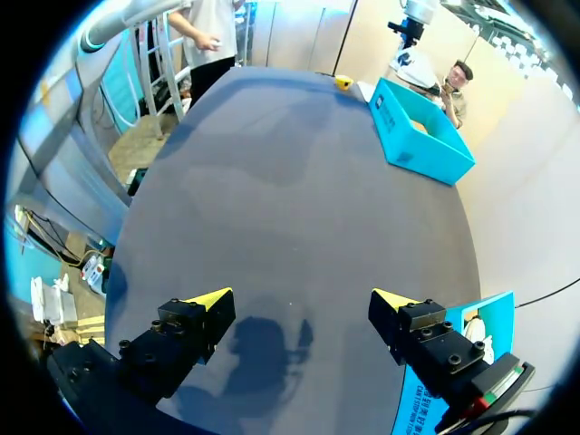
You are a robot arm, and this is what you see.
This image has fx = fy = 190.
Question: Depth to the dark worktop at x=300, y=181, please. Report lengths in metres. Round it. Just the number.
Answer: 0.41

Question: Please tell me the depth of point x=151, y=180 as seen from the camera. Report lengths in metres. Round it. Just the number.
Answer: 0.35

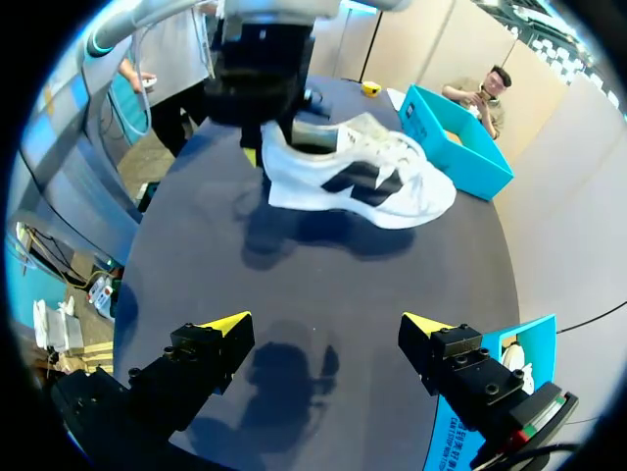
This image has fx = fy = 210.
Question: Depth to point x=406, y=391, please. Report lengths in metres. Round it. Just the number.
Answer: 0.27

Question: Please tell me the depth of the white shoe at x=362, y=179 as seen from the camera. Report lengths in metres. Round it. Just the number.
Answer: 0.23

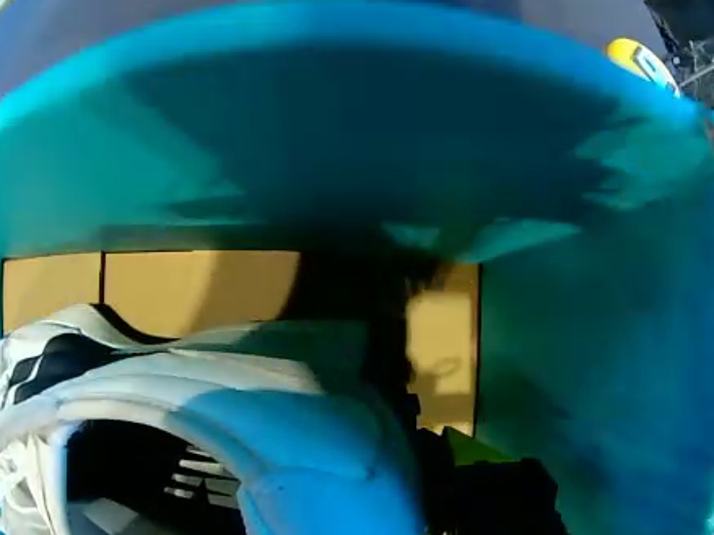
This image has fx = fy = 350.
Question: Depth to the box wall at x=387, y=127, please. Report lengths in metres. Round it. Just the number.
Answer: 0.05

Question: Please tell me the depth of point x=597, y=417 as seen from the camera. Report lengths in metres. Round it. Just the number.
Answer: 0.07

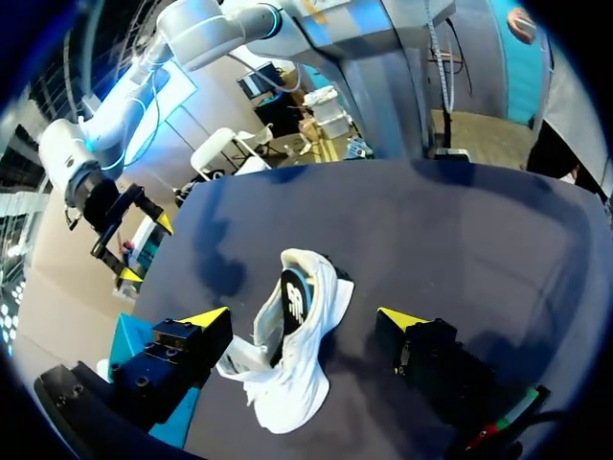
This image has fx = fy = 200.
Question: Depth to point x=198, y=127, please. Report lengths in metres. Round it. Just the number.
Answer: 1.80

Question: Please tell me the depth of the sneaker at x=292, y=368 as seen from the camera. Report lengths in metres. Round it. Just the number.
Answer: 0.20

